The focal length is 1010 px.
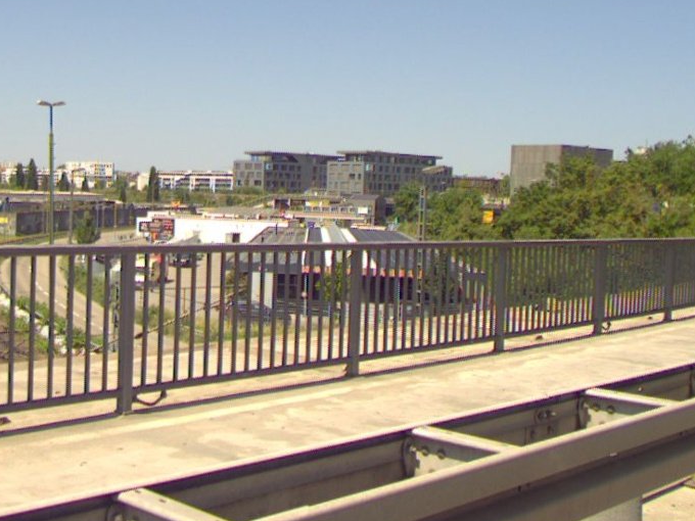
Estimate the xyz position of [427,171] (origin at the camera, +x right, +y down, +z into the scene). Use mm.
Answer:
(2284, -2629, 32123)

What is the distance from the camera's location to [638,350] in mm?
10381

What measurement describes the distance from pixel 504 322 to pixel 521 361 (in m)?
2.81

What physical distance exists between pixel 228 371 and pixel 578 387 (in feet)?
8.54

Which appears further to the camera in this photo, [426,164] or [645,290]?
[426,164]

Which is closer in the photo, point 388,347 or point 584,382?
point 584,382

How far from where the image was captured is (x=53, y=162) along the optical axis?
116 feet

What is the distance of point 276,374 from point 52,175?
98.0 feet

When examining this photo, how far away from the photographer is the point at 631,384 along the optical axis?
28.0 ft

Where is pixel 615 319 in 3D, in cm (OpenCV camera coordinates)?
(283, 60, 1217)

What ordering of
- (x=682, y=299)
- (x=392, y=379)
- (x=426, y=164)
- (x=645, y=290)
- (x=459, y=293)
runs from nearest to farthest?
(x=392, y=379), (x=459, y=293), (x=645, y=290), (x=682, y=299), (x=426, y=164)

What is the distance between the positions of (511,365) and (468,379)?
90 centimetres

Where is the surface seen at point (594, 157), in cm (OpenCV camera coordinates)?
(1833, -771, 8455)

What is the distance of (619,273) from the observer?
12.1 meters

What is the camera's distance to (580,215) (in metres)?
81.5

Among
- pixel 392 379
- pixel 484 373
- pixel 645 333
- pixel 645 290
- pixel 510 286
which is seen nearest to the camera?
pixel 392 379

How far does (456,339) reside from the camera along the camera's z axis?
10.3 m

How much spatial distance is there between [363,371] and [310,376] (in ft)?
1.81

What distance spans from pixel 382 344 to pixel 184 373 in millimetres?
2286

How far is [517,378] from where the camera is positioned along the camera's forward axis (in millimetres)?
8367

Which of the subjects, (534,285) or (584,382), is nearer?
(584,382)

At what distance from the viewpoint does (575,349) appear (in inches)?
402

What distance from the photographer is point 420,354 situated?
9109mm
